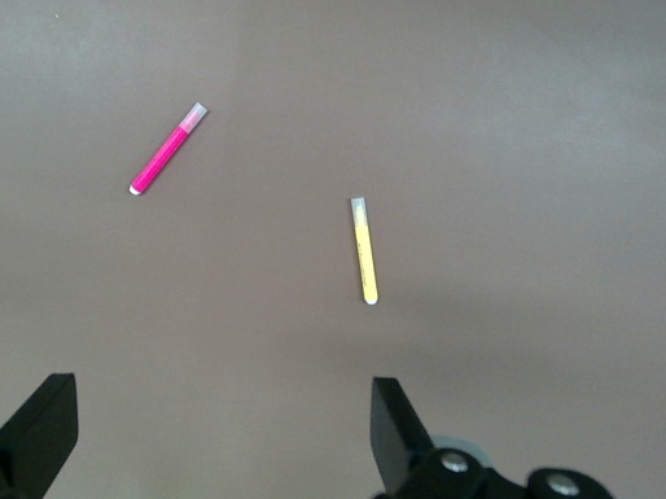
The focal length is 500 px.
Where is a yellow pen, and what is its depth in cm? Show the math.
Location: (358, 204)
Edges: (357, 197), (371, 304)
Size in pixels = √((371 - 357)² + (304 - 197)²) = 108 px
Actual size ≈ 13.3 cm
Distance from the camera = focal length · actual size / size in pixels = 500 · 13.3 / 108 = 61.6 cm
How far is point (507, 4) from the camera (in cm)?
57.7
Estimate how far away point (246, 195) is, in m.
0.608
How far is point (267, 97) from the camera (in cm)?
59.2
